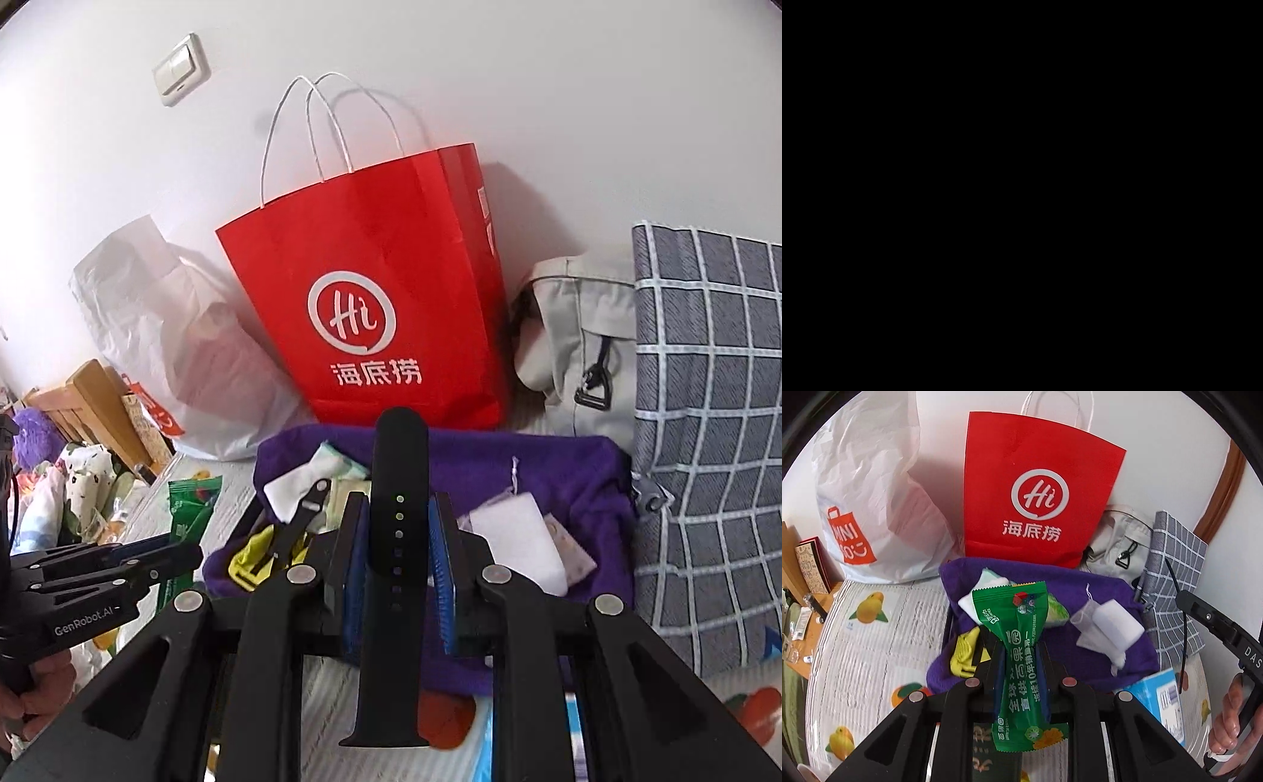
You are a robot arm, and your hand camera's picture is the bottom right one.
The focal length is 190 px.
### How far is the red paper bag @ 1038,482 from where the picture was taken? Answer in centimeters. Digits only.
21.9

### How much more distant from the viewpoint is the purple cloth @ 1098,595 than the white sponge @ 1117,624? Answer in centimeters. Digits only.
8.8

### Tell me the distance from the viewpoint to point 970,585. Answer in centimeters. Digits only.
29.2

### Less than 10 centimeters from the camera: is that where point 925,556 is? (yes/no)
No

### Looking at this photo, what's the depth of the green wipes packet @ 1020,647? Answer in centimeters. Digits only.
11.6

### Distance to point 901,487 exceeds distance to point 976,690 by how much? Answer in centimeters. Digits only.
8.1

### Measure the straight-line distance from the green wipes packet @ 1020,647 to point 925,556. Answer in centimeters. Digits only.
22.8

